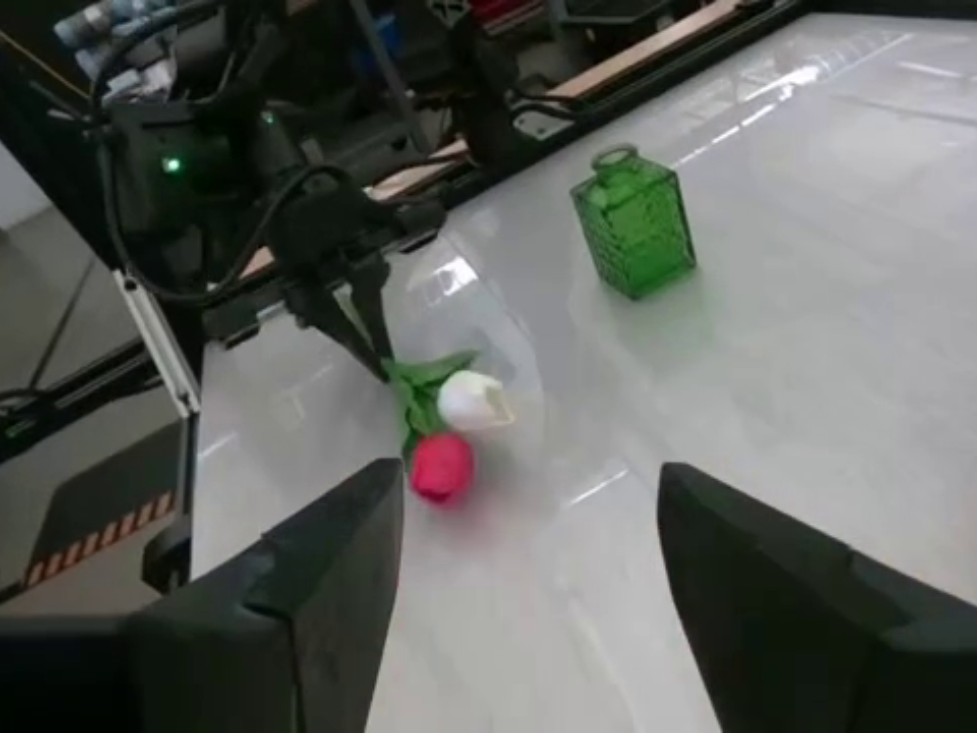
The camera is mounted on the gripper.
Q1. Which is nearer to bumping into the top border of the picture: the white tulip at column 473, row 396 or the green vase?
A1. the green vase

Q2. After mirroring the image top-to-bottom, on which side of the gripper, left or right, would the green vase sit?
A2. right

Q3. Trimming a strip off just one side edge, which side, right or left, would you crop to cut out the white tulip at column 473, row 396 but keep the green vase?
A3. left

